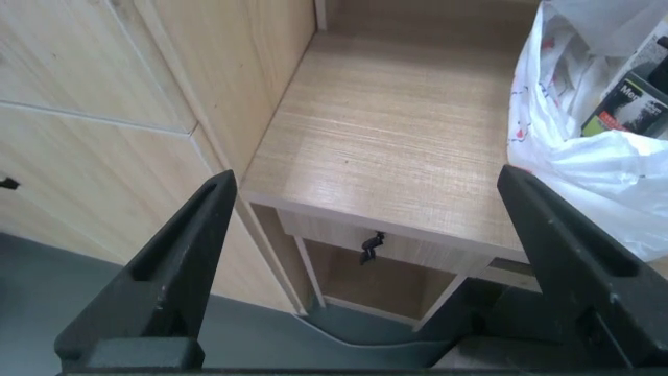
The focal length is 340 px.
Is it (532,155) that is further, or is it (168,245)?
(532,155)

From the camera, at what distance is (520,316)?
3.125 ft

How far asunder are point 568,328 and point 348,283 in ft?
2.782

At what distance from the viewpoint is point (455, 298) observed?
992 millimetres

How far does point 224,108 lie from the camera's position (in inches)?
13.36

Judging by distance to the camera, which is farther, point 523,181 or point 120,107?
point 120,107

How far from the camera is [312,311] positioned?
1.002 m

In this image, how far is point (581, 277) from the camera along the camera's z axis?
0.275 ft

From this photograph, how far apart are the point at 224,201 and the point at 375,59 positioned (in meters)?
0.458

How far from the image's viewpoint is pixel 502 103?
0.455 metres

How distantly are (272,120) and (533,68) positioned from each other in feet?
1.018

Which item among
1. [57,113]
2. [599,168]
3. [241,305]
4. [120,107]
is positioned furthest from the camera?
[241,305]

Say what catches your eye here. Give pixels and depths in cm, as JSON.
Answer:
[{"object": "small black drawer latch", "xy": [370, 249], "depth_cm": 41.8}]

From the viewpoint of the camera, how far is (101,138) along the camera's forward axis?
0.352 metres

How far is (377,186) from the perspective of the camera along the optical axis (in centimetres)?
39.6

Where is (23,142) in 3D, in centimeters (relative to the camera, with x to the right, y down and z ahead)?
(-36.5, -6.3, 40.7)

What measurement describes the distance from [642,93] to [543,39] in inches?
6.25

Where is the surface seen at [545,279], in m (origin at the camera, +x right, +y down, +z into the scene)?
(0.063, 0.025, 0.100)
